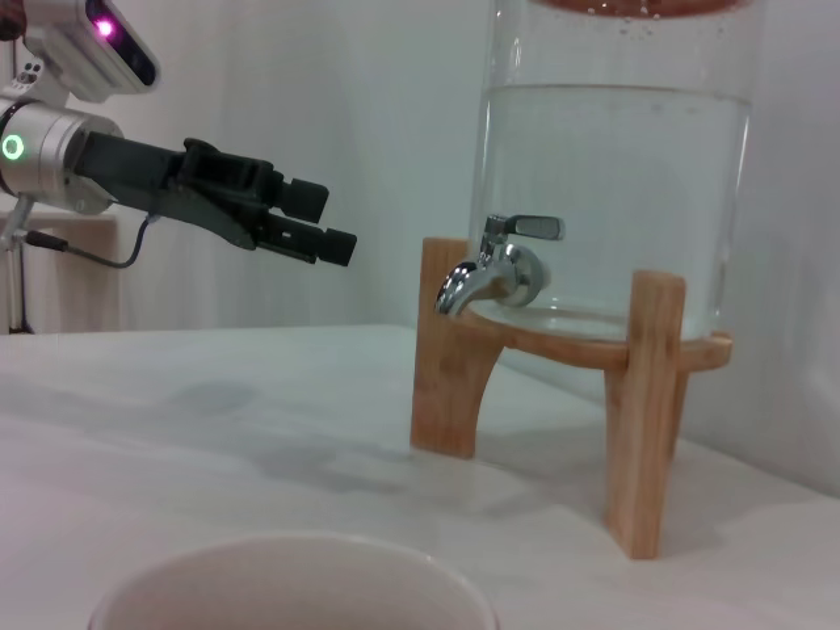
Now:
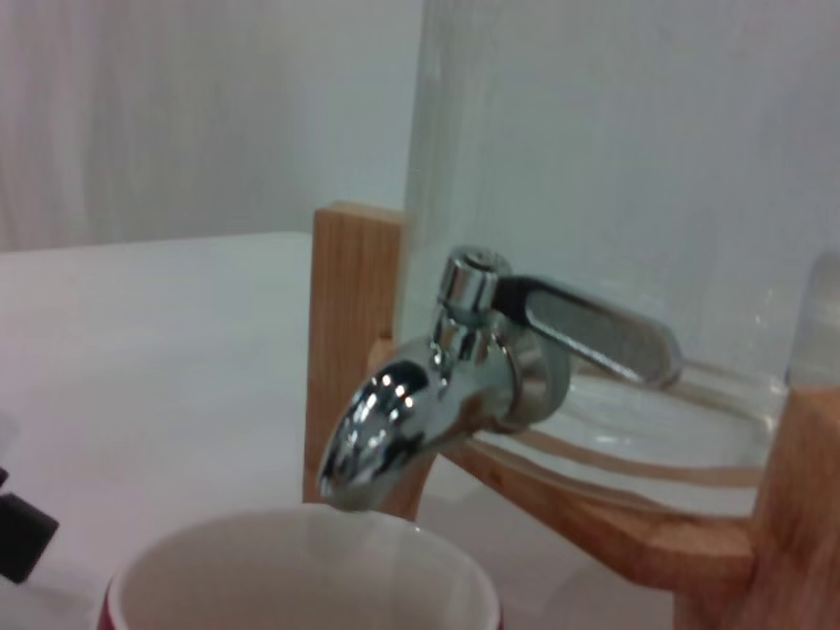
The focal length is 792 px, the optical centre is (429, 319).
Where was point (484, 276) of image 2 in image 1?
[501, 220]
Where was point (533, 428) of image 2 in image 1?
[527, 306]
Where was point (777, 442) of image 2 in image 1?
[631, 294]
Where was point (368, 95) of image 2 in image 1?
[446, 212]
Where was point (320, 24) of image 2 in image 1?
[414, 167]
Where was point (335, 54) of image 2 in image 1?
[424, 187]
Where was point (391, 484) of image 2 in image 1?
[459, 308]
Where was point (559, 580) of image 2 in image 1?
[563, 466]
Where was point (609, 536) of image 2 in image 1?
[562, 348]
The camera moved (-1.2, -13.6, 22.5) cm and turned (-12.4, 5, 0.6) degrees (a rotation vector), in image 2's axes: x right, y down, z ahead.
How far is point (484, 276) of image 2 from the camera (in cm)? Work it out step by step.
In image 1: (501, 220)
Lens distortion: small
Without the rotation = (501, 220) rotated by (12.4, -5, -0.6) degrees = (431, 38)
Parallax in y = 38 - 276 = -238 px
Pixels from centre = 38 - 319 = -281 px
Depth = (focal length * move down - pixels from centre * move ahead) / parallax = (792 * (-13.6) - (-281) * 22.5) / (-238) = (-10771.2 - (-6322.5)) / (-238) = -4448.7 / (-238) = 18.7 cm
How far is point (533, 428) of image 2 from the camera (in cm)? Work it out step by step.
In image 1: (527, 306)
Lens distortion: small
Without the rotation = (527, 306) rotated by (12.4, -5, -0.6) degrees = (458, 131)
Parallax in y = 131 - 428 = -297 px
Pixels from centre = 131 - 319 = -188 px
Depth = (focal length * move down - pixels from centre * move ahead) / parallax = (792 * (-13.6) - (-188) * 22.5) / (-297) = (-10771.2 - (-4230)) / (-297) = -6541.2 / (-297) = 22.0 cm
